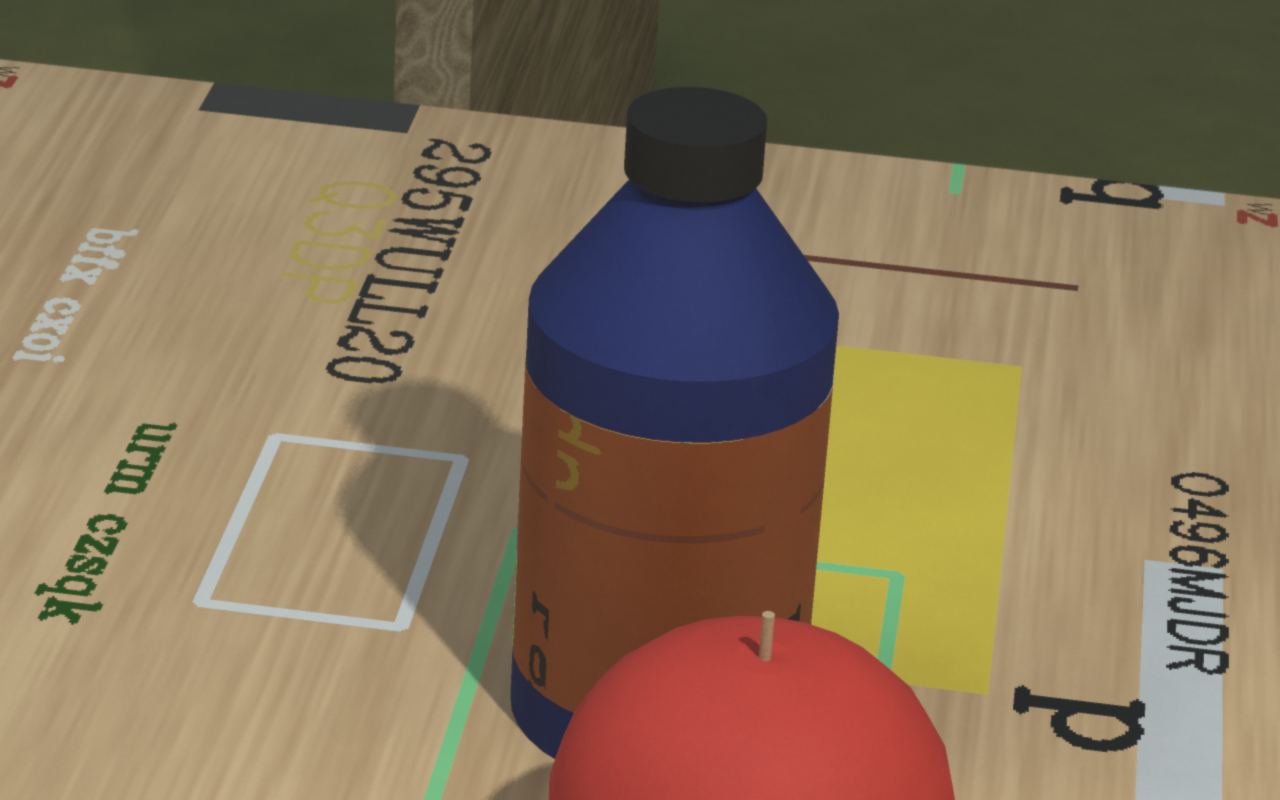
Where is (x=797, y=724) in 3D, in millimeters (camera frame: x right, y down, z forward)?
(31, 64, 738)

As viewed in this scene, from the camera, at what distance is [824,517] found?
95.2 cm

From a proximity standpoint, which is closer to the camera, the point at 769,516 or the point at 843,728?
the point at 843,728

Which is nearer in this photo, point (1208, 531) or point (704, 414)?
point (704, 414)

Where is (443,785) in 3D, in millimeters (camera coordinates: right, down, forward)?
(-44, 86, 841)

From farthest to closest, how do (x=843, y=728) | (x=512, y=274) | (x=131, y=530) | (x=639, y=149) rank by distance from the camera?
(x=512, y=274), (x=131, y=530), (x=639, y=149), (x=843, y=728)

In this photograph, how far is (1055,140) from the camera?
8.555 ft

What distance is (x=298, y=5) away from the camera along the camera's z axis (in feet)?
8.985

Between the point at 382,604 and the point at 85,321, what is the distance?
0.533 ft

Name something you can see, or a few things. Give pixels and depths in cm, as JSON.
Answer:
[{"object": "bottle", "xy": [668, 411], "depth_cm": 79.8}]

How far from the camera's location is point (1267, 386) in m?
1.026

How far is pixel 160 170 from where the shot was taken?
1105 mm

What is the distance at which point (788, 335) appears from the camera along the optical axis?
803 mm

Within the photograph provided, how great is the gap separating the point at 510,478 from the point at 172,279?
140 millimetres

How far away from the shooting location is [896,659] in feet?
2.942

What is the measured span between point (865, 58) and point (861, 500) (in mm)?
1775

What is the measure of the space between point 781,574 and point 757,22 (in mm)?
1955

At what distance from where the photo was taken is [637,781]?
2.421 feet
